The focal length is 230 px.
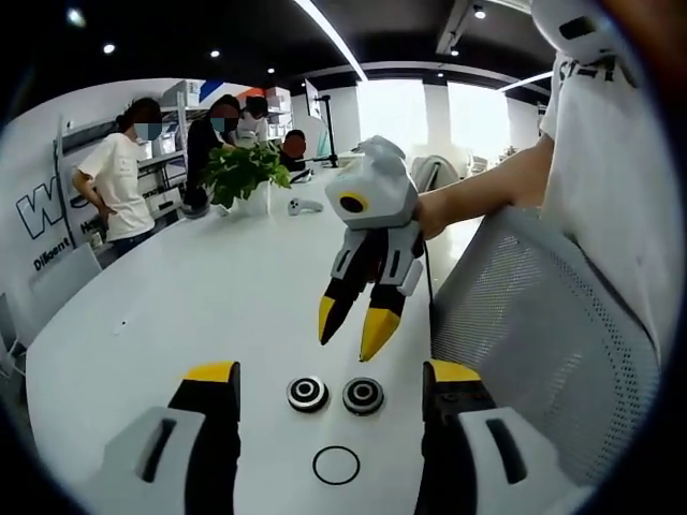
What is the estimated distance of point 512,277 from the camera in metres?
0.205

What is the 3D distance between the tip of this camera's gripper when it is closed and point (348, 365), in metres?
0.158

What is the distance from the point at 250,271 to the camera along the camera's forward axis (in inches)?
18.61

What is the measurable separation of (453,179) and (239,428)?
3.131 feet

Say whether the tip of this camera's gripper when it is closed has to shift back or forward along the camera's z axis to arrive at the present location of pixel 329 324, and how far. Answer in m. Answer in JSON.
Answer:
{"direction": "forward", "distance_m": 0.106}

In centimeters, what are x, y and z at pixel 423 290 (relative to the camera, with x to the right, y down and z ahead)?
(14.5, 4.9, 37.0)

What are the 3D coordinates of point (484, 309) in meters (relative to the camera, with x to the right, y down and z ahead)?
(0.183, 0.060, 0.238)

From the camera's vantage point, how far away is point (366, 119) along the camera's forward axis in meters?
4.633

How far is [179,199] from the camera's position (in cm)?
211.0

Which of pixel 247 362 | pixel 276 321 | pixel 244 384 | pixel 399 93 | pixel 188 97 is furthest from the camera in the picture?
pixel 399 93

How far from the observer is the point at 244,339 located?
0.302 m

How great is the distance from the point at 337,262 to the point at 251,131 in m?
1.824

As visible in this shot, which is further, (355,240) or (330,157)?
(330,157)

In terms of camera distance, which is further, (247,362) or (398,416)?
(247,362)

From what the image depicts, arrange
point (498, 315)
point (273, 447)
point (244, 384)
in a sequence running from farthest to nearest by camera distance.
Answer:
point (244, 384)
point (498, 315)
point (273, 447)

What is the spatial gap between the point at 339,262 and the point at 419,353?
155 millimetres

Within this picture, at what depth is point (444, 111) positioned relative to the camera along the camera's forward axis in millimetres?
4083

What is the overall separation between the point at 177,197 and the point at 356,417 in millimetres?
2861

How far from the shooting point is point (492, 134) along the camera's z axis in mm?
3849

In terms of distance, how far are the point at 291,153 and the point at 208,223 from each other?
1.445 m

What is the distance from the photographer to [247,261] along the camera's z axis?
1.703 feet

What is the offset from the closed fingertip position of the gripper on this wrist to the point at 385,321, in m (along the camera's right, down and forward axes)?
(0.036, -0.009, 0.067)

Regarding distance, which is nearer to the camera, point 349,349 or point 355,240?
point 355,240

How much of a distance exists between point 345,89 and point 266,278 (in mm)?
5914

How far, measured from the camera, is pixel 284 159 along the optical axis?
2010mm

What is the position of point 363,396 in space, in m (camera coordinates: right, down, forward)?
(0.025, 0.137, 0.201)

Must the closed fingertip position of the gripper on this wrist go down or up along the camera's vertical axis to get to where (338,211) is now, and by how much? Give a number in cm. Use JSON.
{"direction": "up", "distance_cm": 10.9}
